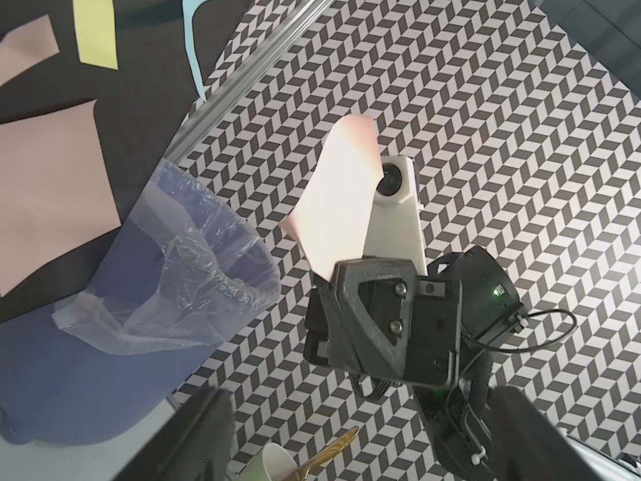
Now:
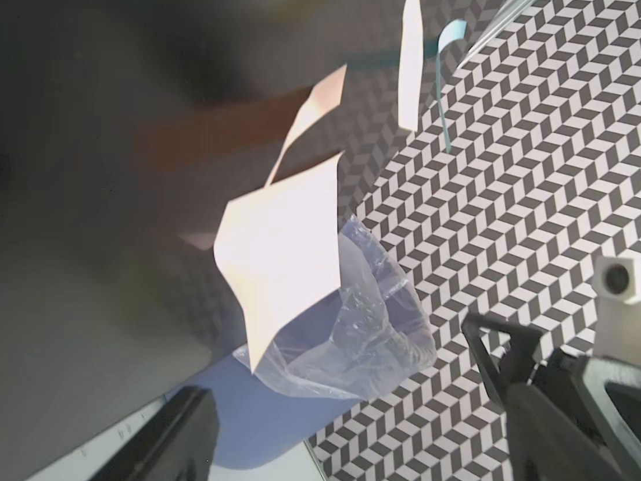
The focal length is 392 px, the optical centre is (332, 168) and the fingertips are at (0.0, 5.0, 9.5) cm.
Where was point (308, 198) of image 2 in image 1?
[60, 142]
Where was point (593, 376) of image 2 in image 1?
[350, 280]
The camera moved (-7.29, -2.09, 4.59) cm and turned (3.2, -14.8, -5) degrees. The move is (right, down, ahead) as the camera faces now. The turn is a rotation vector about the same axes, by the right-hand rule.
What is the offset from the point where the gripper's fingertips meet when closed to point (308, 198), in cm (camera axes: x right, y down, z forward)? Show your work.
Same point in image 1: (60, 142)
Lens distortion: small
Without the rotation = (60, 142) rotated by (-3.2, 14.8, 5) degrees = (192, 149)
Parallax in x = 192 - 308 = -116 px
Pixels from centre = 192 - 332 = -140 px
Depth = (focal length * move right - pixels from centre * move ahead) / parallax = (392 * (-7.29) - (-140) * 4.59) / (-116) = (-2857.68 - (-642.6)) / (-116) = -2215.08 / (-116) = 19.1 cm
Right of the camera = (x - centre x) * depth / focal length = (308 - 332) * 19.1 / 392 = -1.2 cm
Down from the camera = (y - centre y) * depth / focal length = (198 - 168) * 19.1 / 392 = 1.5 cm
Offset = (right, down, depth) - fingertips = (-1.2, 1.5, 19.1) - (0.0, 5.0, 9.5) = (-1.2, -3.5, 9.6) cm
Between the fingers? no
